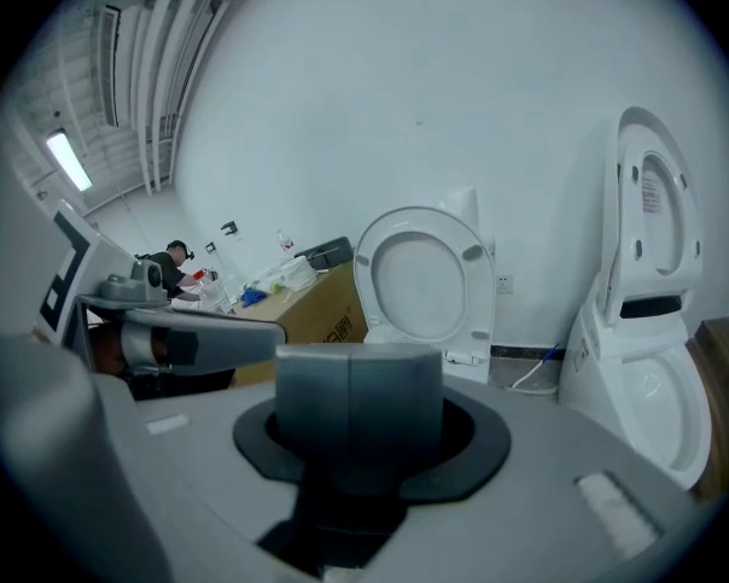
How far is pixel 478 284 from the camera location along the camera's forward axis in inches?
12.86

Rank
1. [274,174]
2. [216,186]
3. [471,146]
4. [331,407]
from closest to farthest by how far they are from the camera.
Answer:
1. [331,407]
2. [471,146]
3. [274,174]
4. [216,186]

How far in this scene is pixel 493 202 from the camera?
17.84 inches

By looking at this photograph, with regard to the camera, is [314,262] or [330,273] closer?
[330,273]

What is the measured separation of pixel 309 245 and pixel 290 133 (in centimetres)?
59.7

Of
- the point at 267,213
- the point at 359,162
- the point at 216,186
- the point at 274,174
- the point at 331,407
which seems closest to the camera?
the point at 331,407

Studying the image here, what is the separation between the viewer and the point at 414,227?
349 millimetres

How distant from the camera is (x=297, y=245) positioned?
3.509 feet

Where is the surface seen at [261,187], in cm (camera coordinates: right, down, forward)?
(-65.3, -64.0, 95.4)

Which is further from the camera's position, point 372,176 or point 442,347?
point 372,176

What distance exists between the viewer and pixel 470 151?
0.403 m

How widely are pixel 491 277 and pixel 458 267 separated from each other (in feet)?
0.232

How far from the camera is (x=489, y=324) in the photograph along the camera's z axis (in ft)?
1.141

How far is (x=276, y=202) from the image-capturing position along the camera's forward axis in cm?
94.8

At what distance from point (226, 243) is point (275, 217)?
124.1cm

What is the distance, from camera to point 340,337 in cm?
72.9

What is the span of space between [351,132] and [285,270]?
0.571 metres

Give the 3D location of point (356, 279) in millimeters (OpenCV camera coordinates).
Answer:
(-22, -34, 510)

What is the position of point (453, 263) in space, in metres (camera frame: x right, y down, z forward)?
(0.184, -0.057, 0.350)

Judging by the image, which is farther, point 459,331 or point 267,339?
point 459,331

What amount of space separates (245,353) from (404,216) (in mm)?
355

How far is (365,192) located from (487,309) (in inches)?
23.52

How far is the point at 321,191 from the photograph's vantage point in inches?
29.70
